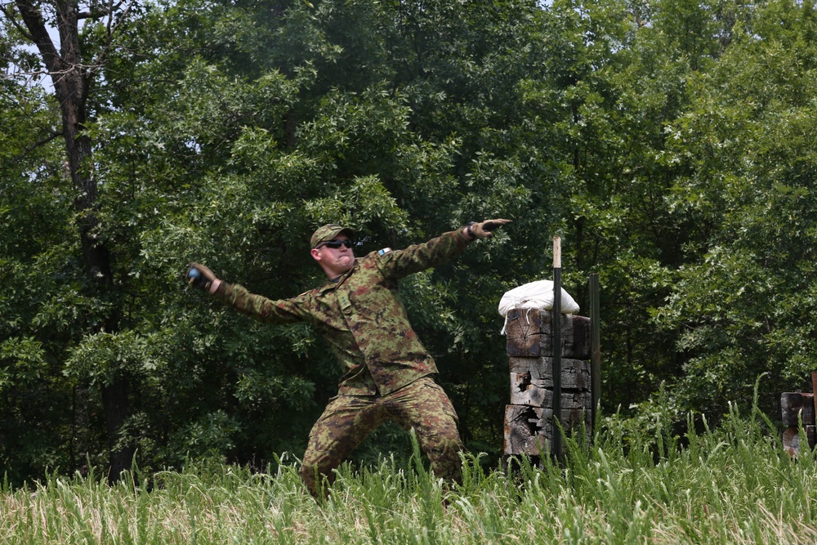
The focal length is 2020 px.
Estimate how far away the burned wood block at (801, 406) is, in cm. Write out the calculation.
Edge pixels: (796, 391), (796, 425)
True span: about 18.3 cm
Span in pixels = 425 - 391 = 34 px
Distance = focal length * true span / span in pixels = 2020 * 18.3 / 34 = 1087.2 cm
